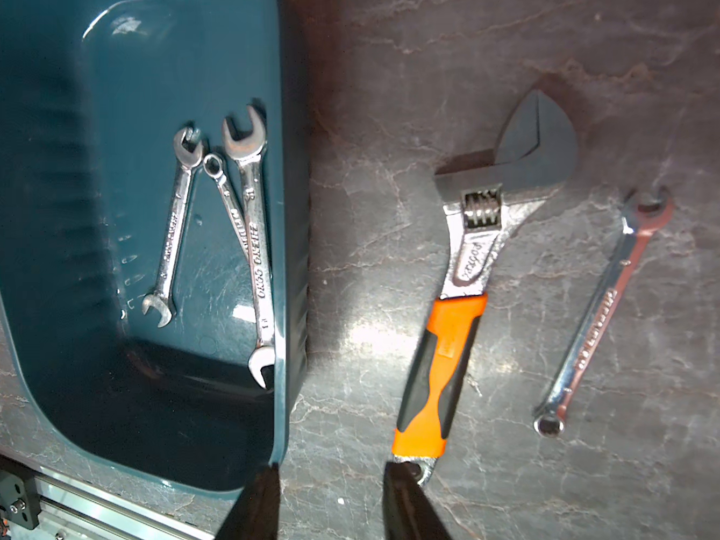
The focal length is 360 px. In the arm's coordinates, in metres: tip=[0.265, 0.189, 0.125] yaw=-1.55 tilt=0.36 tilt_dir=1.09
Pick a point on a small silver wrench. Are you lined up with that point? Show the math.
Small silver wrench: at (642, 218)
Spot straight below the gripper: (395, 319)
Offset right in the picture: about 0.101 m
Offset up in the picture: about 0.056 m
Picture right, in the arm's axes = (cos(yaw), sin(yaw)) = (cos(-1.55), sin(-1.55)) = (0.021, -1.000)
Picture up, in the arm's axes = (-sin(yaw), cos(yaw)) = (1.000, 0.021)
Move = offset right * picture right + offset up * picture up = 0.101 * (0.021, -1.000) + 0.056 * (1.000, 0.021) = (0.058, -0.100) m
Target = tip + move = (0.265, 0.189) + (0.058, -0.100) = (0.323, 0.089) m
Distance to move = sqrt(0.058^2 + (-0.100)^2) = 0.116 m
Lined up (within 0.02 m)? 0.116 >= 0.02, so no
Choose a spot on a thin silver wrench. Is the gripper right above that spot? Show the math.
Thin silver wrench: at (244, 150)
Spot straight below the gripper: (395, 319)
Offset right in the picture: about -0.081 m
Offset up in the picture: about 0.083 m
Picture right, in the arm's axes = (cos(yaw), sin(yaw)) = (cos(-1.55), sin(-1.55)) = (0.021, -1.000)
Picture up, in the arm's axes = (-sin(yaw), cos(yaw)) = (1.000, 0.021)
Move = offset right * picture right + offset up * picture up = -0.081 * (0.021, -1.000) + 0.083 * (1.000, 0.021) = (0.081, 0.083) m
Target = tip + move = (0.265, 0.189) + (0.081, 0.083) = (0.346, 0.272) m
Distance to move = sqrt(0.081^2 + 0.083^2) = 0.116 m
Lined up (within 0.02 m)? 0.116 >= 0.02, so no
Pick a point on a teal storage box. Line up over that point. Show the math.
Teal storage box: at (83, 59)
Spot straight below the gripper: (395, 319)
Offset right in the picture: about -0.180 m
Offset up in the picture: about 0.129 m
Picture right, in the arm's axes = (cos(yaw), sin(yaw)) = (cos(-1.55), sin(-1.55)) = (0.021, -1.000)
Picture up, in the arm's axes = (-sin(yaw), cos(yaw)) = (1.000, 0.021)
Move = offset right * picture right + offset up * picture up = -0.180 * (0.021, -1.000) + 0.129 * (1.000, 0.021) = (0.125, 0.183) m
Target = tip + move = (0.265, 0.189) + (0.125, 0.183) = (0.390, 0.372) m
Distance to move = sqrt(0.125^2 + 0.183^2) = 0.222 m
Lined up to begin with (within 0.02 m)? 0.222 >= 0.02, so no
